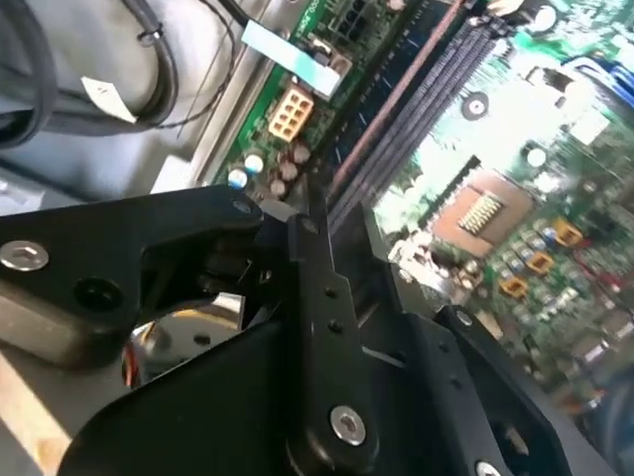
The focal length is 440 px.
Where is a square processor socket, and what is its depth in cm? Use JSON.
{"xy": [478, 219], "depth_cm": 21.3}
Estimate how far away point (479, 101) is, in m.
0.182
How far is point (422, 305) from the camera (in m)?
0.110
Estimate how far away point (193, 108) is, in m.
0.190
